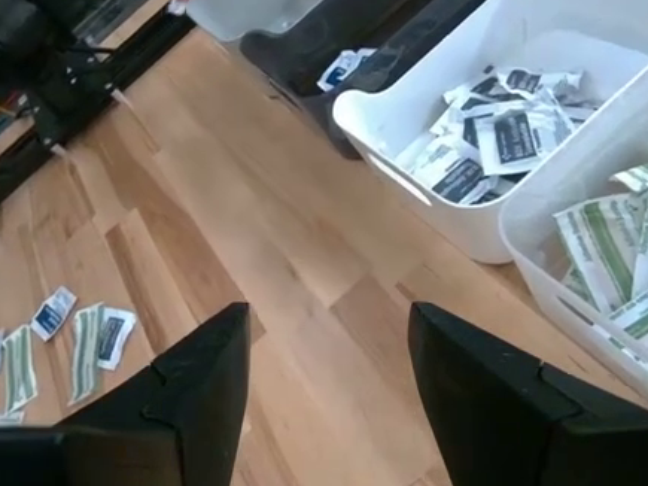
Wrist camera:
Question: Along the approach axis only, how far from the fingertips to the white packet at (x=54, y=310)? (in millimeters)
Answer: 322mm

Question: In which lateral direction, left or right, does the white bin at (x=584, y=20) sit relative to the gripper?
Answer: Right

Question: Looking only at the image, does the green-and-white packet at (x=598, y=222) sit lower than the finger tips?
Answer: No

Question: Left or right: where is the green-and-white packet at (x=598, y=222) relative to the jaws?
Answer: Right

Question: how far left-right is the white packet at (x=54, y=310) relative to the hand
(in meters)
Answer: 0.244m to the left

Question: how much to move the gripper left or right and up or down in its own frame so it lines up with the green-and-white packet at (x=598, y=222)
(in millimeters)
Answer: 143mm to the right and 22mm down

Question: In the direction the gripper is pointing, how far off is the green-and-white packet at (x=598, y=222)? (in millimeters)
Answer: 130mm

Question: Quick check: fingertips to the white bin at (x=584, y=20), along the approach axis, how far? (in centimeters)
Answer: 27.0cm

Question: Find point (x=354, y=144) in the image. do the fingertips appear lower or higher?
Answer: Lower

